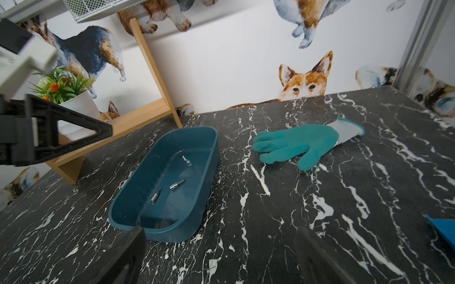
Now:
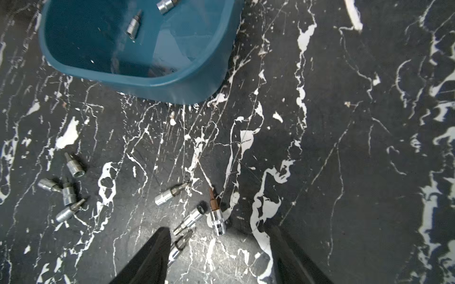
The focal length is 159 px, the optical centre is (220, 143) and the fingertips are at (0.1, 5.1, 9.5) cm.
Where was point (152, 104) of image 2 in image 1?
[155, 244]
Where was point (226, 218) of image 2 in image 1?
out of view
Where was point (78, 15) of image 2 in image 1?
[128, 195]
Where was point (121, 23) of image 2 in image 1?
[148, 195]
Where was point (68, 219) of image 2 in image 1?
out of view
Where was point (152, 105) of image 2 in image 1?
[155, 244]
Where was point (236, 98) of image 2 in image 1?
[207, 236]
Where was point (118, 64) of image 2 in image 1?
[140, 218]
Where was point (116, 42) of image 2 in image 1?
[143, 205]
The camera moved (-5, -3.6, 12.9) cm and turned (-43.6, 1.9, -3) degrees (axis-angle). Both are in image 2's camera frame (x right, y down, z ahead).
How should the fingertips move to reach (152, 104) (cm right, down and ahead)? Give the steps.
In image 1: (155, 244)
Lens distortion: small
Without the rotation = (155, 244) rotated by (43.6, -1.9, 3) degrees = (156, 109)
Parallax in y = 109 - 104 = 5 px, too small to triangulate
Estimated depth ≈ 18.1 cm
Right of the camera ≈ -7.7 cm
Down from the camera ≈ -4.1 cm
Offset = (right, down, depth) - fingertips = (-7.7, -4.1, 18.1) - (0.1, 5.1, 9.5) = (-7.8, -9.2, 8.6) cm
Between the fingers? no
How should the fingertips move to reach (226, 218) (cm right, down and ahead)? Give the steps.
In image 1: out of view, so can't triangulate
Estimated depth ≈ 14.9 cm
Right of the camera ≈ 0.5 cm
Down from the camera ≈ 6.6 cm
Offset = (right, down, depth) - fingertips = (0.5, 6.6, 14.9) - (0.1, 5.1, 9.5) = (0.4, 1.5, 5.4) cm
Between the fingers? no
